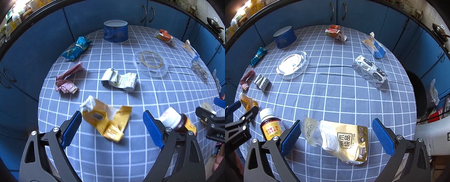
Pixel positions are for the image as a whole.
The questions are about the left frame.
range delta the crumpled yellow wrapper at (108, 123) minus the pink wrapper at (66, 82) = -0.036 meters
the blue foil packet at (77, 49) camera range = 0.183 meters
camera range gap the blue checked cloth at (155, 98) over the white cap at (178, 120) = 0.056 meters
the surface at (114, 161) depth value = 0.098 meters
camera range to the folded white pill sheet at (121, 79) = 0.153 meters
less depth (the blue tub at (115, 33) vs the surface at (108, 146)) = the surface at (108, 146)
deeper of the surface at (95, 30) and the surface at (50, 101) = the surface at (95, 30)
